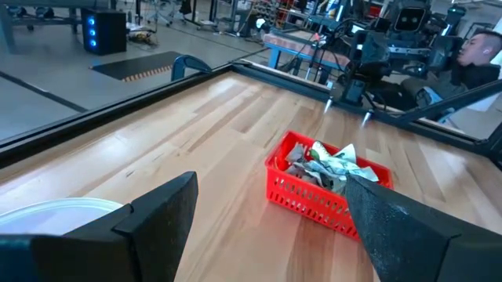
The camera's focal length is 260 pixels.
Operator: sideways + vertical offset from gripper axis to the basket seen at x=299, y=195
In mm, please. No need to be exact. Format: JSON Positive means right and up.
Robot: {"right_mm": 43, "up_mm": -103}
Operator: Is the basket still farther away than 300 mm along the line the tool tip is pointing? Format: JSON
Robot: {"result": false}
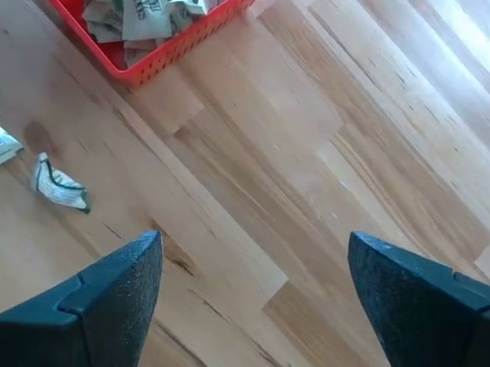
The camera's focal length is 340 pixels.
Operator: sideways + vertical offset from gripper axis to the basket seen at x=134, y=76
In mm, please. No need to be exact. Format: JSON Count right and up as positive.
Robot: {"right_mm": -73, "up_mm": 46}
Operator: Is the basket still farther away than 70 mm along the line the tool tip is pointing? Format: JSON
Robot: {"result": true}
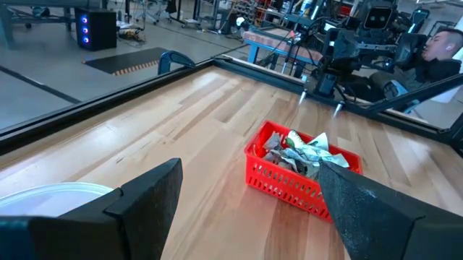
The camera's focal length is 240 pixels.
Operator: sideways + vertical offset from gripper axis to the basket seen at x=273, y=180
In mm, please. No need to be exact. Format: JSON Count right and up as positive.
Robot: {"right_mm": 41, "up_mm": -104}
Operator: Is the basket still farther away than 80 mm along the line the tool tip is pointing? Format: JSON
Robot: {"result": true}
